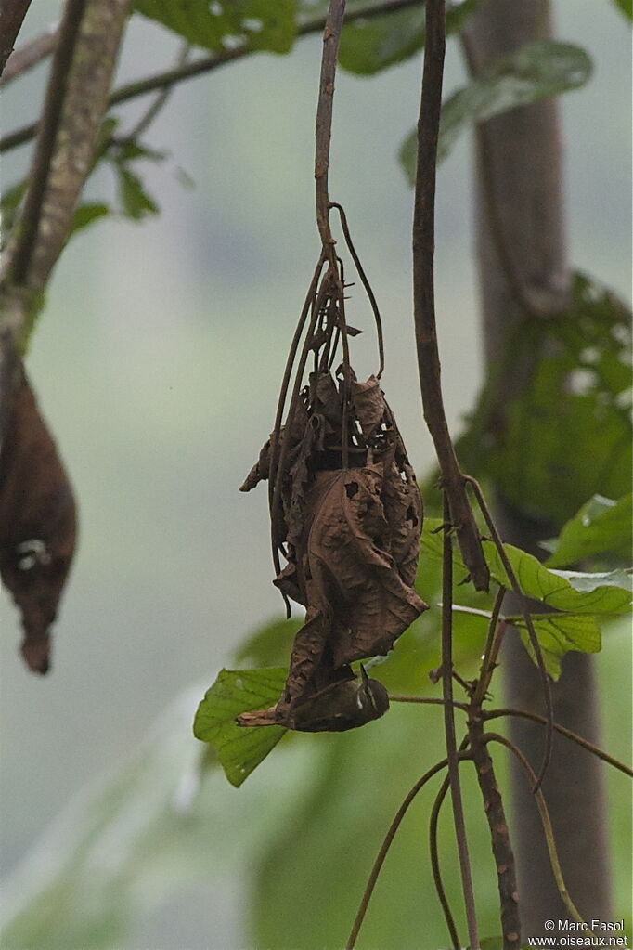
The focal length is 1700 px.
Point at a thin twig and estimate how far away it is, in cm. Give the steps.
Position in the image: (529, 624)
Opposite edges: (474, 479), (537, 789)
Size in pixels = √((537 - 474)² + (789 - 479)²) = 316 px
Actual size ≈ 23.0 cm
Depth = focal length · actual size / size in pixels = 1700 · 23.0 / 316 = 123.7 cm
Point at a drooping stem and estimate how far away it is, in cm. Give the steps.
Position in the image: (497, 832)
Opposite edges: (473, 701), (517, 948)
Size in pixels = √((517 - 473)² + (948 - 701)²) = 251 px
Actual size ≈ 18.5 cm
Depth = focal length · actual size / size in pixels = 1700 · 18.5 / 251 = 125.3 cm
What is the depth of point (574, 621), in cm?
145.9
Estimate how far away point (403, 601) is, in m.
1.214
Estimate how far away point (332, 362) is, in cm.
124.9
